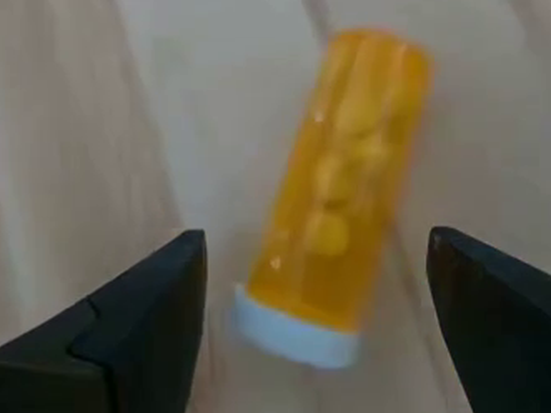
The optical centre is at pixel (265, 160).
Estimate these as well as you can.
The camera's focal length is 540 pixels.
Input: How would the fingertips need to move, in millimeters along the camera axes x right, y down, z forward, to reach the orange medicine bottle? Give x, y, z.
Output: (4, -15, 0)
